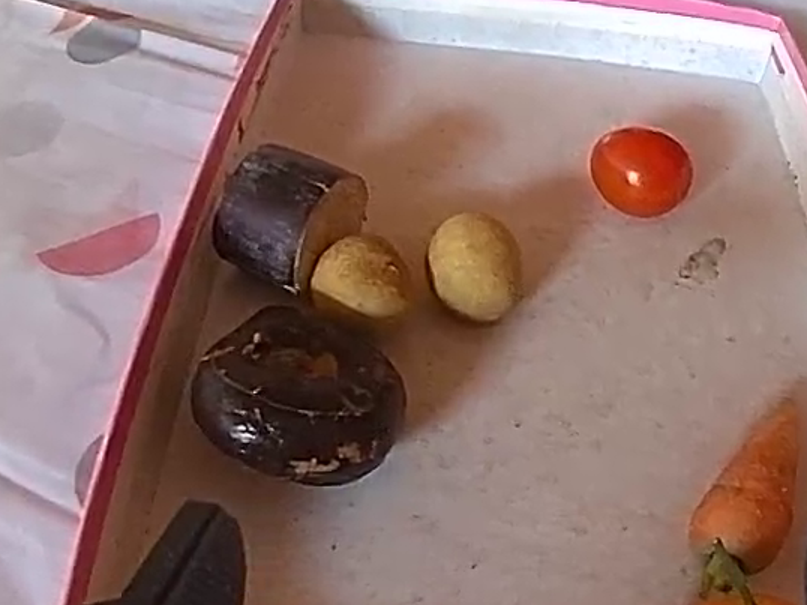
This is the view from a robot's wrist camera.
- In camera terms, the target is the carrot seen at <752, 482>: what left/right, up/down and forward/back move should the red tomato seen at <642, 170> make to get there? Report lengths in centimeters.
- 1.6 cm to the right, 7.7 cm down and 7.4 cm back
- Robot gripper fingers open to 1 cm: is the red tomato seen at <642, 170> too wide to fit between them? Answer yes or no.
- Yes
